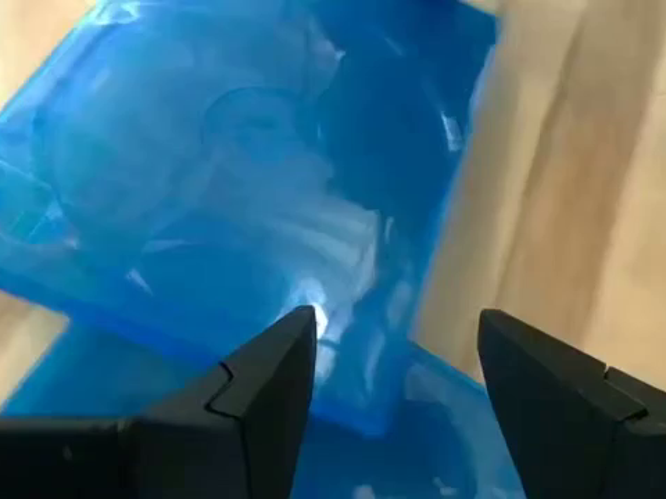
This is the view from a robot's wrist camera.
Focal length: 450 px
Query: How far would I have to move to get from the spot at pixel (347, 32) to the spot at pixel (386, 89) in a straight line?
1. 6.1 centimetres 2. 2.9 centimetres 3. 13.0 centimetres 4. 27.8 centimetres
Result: 2
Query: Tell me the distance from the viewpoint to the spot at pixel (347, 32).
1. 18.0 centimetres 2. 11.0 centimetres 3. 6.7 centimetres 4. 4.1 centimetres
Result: 1
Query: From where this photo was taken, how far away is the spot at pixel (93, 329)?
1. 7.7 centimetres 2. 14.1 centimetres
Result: 2
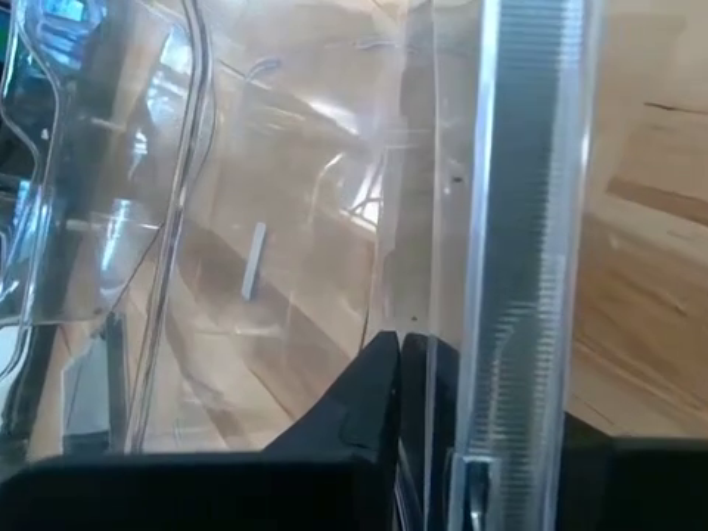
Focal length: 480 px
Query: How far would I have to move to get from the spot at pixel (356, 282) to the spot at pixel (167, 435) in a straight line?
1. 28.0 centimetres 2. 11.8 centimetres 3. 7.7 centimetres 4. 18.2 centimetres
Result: 4
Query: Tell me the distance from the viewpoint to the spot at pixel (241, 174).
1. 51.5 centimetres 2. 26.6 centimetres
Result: 2
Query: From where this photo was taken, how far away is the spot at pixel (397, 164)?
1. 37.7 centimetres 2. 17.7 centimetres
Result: 2
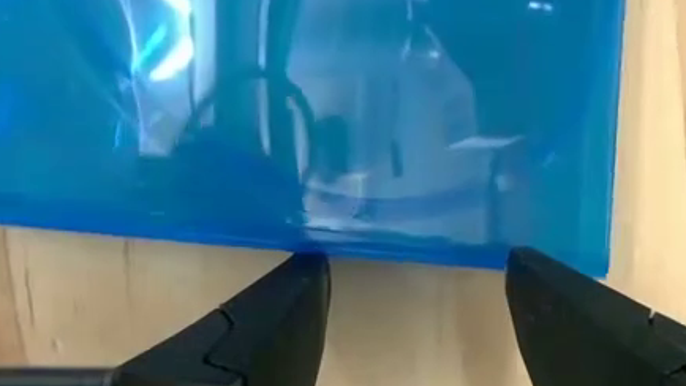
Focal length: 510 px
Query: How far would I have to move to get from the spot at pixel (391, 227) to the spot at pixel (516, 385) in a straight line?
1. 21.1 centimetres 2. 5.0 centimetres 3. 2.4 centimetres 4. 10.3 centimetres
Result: 2
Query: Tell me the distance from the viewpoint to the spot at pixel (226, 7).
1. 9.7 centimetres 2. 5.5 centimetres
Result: 1
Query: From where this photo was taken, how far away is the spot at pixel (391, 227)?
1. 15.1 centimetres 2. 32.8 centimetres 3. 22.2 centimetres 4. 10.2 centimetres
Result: 4
